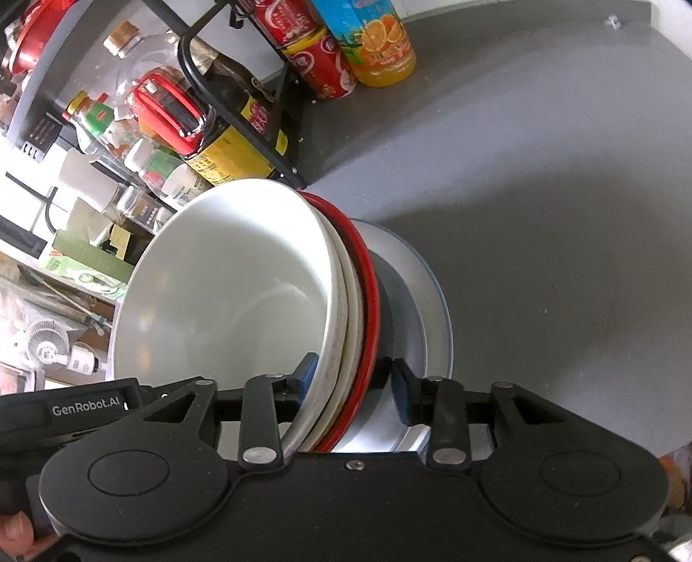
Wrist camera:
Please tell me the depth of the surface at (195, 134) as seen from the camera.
24.8 centimeters.
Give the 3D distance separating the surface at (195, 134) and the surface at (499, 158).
27.5 centimeters.
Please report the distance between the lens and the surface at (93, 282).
38.5 centimeters.
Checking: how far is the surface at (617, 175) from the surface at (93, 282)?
67.7 centimeters.
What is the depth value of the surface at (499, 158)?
24.2 centimeters.
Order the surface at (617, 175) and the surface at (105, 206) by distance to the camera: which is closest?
The surface at (617, 175).
